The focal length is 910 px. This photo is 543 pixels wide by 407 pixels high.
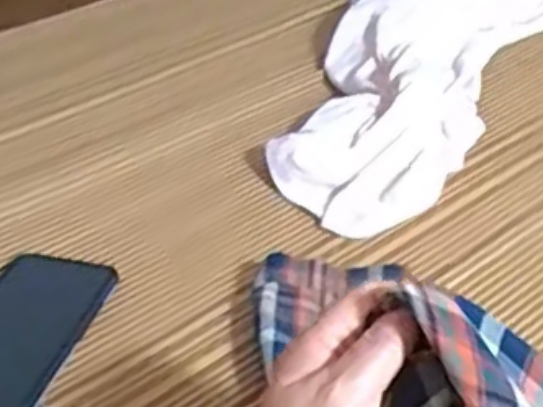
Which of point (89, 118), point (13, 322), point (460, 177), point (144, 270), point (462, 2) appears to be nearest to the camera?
point (13, 322)

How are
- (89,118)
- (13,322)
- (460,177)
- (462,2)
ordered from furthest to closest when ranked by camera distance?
(462,2), (89,118), (460,177), (13,322)

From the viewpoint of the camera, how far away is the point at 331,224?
0.691m

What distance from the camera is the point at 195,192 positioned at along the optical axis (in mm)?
725

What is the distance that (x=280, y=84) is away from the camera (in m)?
0.858

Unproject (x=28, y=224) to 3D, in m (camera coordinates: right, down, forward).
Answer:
(-0.182, 0.016, 0.706)

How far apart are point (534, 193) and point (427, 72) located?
0.137 metres

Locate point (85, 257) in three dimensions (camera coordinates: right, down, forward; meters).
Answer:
(-0.133, 0.039, 0.670)

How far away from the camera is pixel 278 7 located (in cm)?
98.4

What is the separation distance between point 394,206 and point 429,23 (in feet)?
0.893

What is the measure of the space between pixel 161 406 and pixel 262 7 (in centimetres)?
54.6

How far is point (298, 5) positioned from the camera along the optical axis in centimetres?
98.8

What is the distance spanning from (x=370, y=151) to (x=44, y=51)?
14.79 inches

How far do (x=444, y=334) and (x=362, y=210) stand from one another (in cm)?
33.0

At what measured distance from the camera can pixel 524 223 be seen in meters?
0.692

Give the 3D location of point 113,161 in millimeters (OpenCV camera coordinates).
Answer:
(-130, -35, 769)

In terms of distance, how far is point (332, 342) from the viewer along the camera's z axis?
0.385 metres

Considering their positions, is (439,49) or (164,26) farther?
(164,26)

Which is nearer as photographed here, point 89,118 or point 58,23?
point 89,118

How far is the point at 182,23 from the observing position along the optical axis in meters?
0.957

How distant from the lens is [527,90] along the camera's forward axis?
0.844 m

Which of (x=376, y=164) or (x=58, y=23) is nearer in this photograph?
(x=376, y=164)

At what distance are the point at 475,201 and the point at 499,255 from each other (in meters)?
0.065
